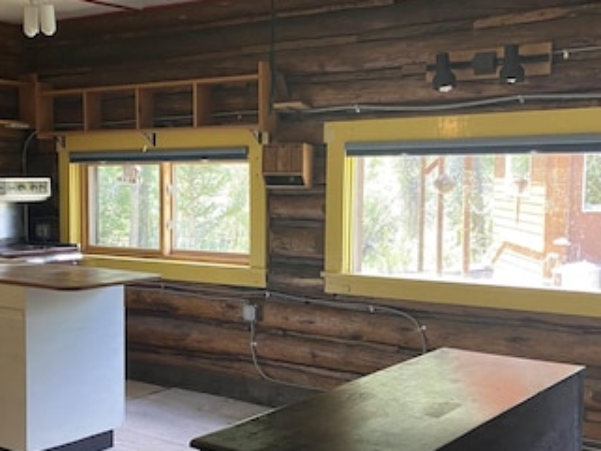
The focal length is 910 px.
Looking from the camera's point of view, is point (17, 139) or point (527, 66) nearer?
point (527, 66)

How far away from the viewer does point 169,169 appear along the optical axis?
6.11 meters

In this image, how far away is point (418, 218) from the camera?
5.09m

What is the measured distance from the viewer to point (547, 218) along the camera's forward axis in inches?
183

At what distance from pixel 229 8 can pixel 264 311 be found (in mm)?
1884

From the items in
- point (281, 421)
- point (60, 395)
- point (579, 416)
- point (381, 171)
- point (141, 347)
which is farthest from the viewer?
point (141, 347)

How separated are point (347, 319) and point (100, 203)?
2.24 metres

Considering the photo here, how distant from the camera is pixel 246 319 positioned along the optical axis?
5627mm

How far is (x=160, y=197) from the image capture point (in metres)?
6.16

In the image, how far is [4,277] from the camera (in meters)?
4.30

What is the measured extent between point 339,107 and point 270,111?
0.45 m

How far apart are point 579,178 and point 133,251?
308 cm

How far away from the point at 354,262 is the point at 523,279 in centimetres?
98

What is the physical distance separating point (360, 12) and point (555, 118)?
4.20ft

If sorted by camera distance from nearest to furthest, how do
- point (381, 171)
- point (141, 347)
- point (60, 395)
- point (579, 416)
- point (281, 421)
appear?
point (281, 421)
point (579, 416)
point (60, 395)
point (381, 171)
point (141, 347)

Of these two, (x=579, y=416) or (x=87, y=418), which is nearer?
(x=579, y=416)

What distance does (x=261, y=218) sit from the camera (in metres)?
5.53

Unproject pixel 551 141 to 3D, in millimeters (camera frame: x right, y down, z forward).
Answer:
(1209, -405, 4503)

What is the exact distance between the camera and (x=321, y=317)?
17.6 ft

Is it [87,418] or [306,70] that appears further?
[306,70]

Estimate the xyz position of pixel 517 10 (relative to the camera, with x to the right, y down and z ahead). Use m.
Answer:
(1.07, -1.06, 4.61)

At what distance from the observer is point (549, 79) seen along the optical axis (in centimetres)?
452

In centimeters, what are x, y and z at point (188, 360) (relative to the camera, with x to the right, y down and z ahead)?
(-75, 89, 596)
